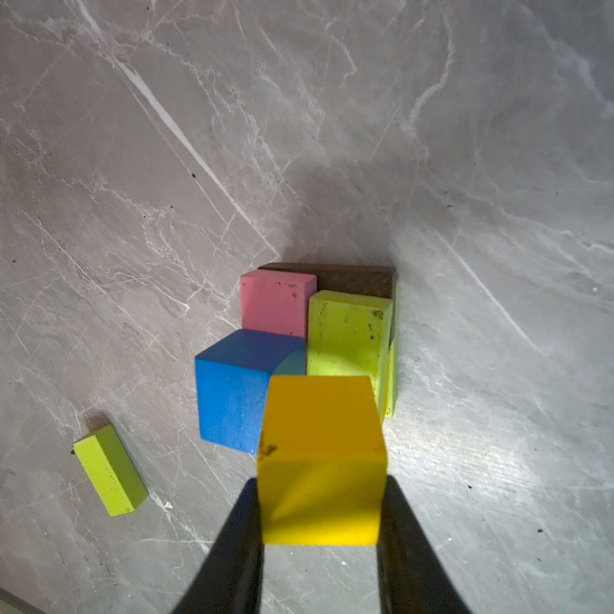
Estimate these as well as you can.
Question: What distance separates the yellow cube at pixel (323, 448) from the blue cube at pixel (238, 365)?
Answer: I'd say 0.044 m.

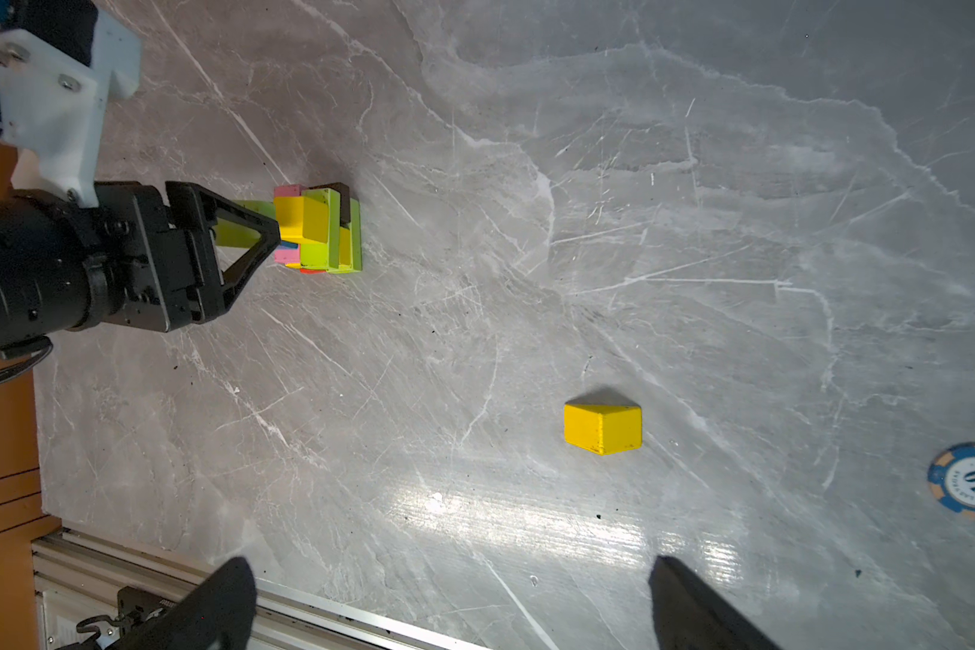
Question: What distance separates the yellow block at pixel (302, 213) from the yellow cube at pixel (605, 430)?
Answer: I'd say 0.266 m.

